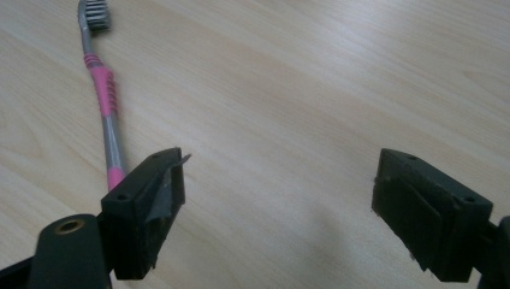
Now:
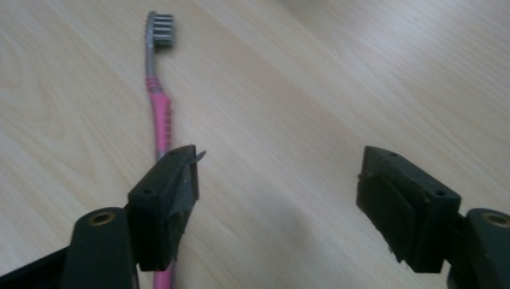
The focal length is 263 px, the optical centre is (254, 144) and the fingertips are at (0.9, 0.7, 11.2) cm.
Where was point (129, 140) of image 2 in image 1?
[75, 116]
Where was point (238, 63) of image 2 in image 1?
[178, 33]
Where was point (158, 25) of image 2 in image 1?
[90, 9]
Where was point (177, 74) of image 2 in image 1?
[117, 51]
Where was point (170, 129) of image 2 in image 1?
[114, 98]
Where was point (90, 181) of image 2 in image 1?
[40, 161]
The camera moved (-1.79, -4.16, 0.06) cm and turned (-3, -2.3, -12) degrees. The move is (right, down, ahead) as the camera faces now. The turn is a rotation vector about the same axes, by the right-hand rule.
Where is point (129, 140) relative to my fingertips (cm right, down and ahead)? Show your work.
Match in image 1: (75, 116)
Lens distortion: small
Corrected for the turn = (75, 116) rotated by (3, 2.3, 12) degrees = (99, 68)
Parallax in y = 68 − 140 = -72 px
Pixels from centre = 68 − 144 = -76 px
Depth = (focal length × move down − pixels from centre × move ahead) ÷ parallax = (263 × (-4.16) − (-76) × 0.06) ÷ (-72) = (-1094.08 − (-4.56)) ÷ (-72) = -1089.52 ÷ (-72) = 15.1 cm
Right of the camera = (x − centre x) × depth ÷ focal length = (129 − 254) × 15.1 ÷ 263 = -7.2 cm
Down from the camera = (y − centre y) × depth ÷ focal length = (140 − 144) × 15.1 ÷ 263 = -0.2 cm
Offset = (right, down, depth) − fingertips = (-7.2, -0.2, 15.1) − (0.9, 0.7, 11.2) = (-8.1, -0.9, 3.9) cm
Between the fingers? no
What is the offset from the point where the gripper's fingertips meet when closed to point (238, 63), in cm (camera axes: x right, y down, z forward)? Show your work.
Match in image 1: (178, 33)
Lens distortion: small
Corrected for the turn = (178, 33) rotated by (3, 2.3, 12) degrees = (214, 5)
Parallax in y = 5 − 63 = -58 px
Pixels from centre = 5 − 144 = -139 px
Depth = (focal length × move down − pixels from centre × move ahead) ÷ parallax = (263 × (-4.16) − (-139) × 0.06) ÷ (-58) = (-1094.08 − (-8.34)) ÷ (-58) = -1085.74 ÷ (-58) = 18.7 cm
Right of the camera = (x − centre x) × depth ÷ focal length = (238 − 254) × 18.7 ÷ 263 = -1.1 cm
Down from the camera = (y − centre y) × depth ÷ focal length = (63 − 144) × 18.7 ÷ 263 = -5.8 cm
Offset = (right, down, depth) − fingertips = (-1.1, -5.8, 18.7) − (0.9, 0.7, 11.2) = (-2.0, -6.5, 7.5) cm
Between the fingers? no
